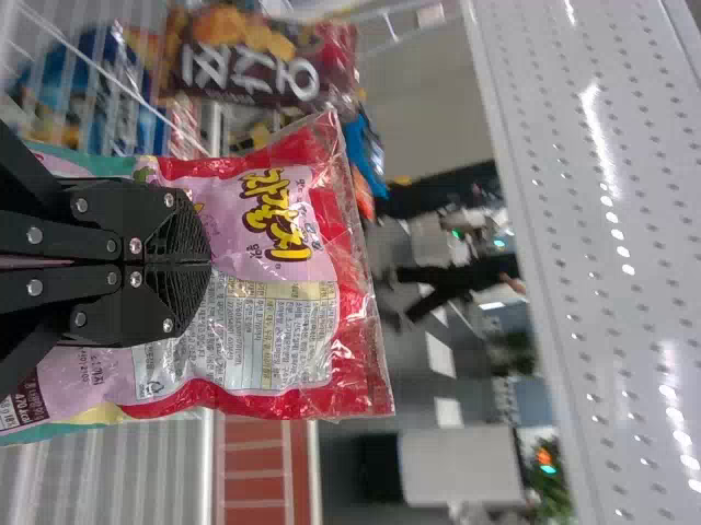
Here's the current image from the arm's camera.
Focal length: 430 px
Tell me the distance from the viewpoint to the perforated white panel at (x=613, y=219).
14.3 in
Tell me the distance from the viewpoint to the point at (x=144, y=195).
5.3 in
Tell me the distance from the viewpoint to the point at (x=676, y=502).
11.7 in
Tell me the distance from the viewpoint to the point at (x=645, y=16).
15.9 in
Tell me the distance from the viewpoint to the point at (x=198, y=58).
19.0 in
